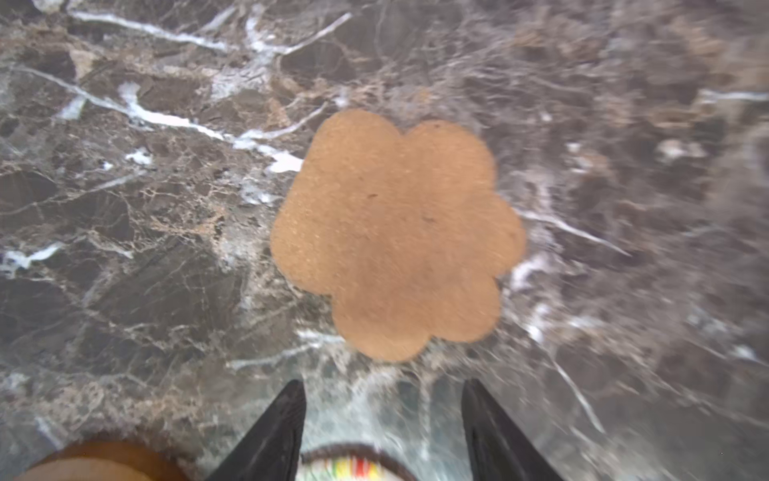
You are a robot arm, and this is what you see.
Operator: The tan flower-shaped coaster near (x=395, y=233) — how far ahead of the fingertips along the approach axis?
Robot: 6.2 centimetres.
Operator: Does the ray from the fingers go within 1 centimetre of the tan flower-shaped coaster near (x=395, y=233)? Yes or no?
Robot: No.
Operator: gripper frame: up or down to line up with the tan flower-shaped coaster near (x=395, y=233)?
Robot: Up.
